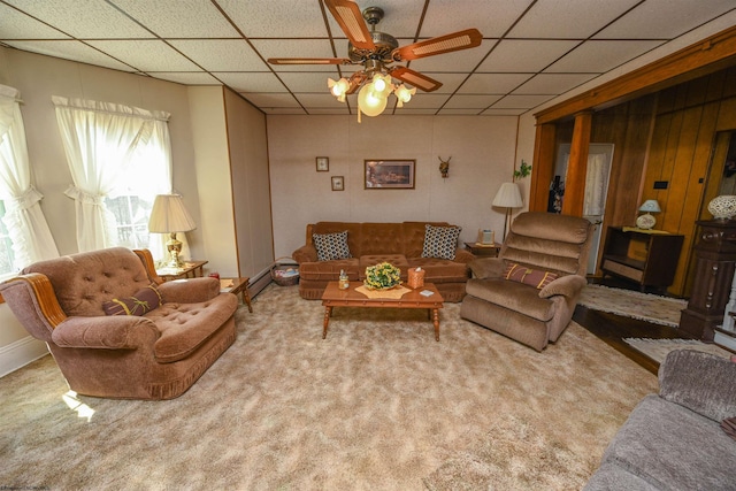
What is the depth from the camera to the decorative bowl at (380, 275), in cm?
284.4
